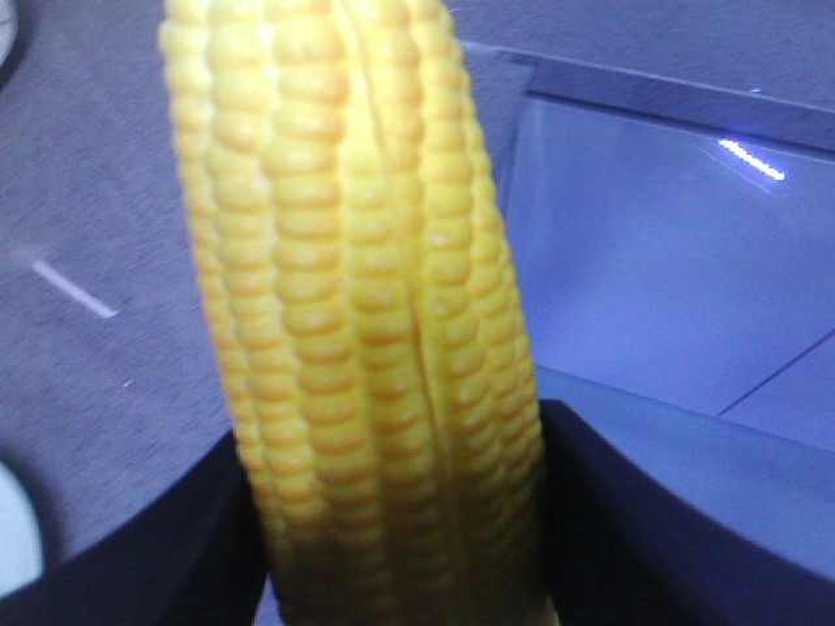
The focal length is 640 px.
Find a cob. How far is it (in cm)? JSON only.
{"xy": [358, 279], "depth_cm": 8.3}
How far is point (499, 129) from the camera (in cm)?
50.0
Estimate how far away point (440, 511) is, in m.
0.092
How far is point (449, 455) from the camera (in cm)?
9.1
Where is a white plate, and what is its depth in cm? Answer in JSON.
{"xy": [21, 548], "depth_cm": 37.9}
